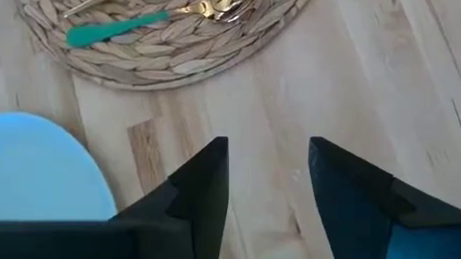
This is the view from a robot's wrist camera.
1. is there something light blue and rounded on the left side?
yes, there's a light blue rounded item at the left edge.
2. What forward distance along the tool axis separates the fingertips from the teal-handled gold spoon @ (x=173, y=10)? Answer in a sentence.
The along-axis distance from the fingertips to the teal-handled gold spoon @ (x=173, y=10) works out to 20.7 cm.
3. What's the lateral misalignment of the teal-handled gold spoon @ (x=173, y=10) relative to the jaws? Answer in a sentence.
To line the gripper up with the teal-handled gold spoon @ (x=173, y=10), it needs to move 7.5 cm to the left.
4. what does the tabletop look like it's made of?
light-coloured wood
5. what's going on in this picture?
a black gripper is over a light wooden surface with a woven mat holding some utensils and a light blue round item off to the left.
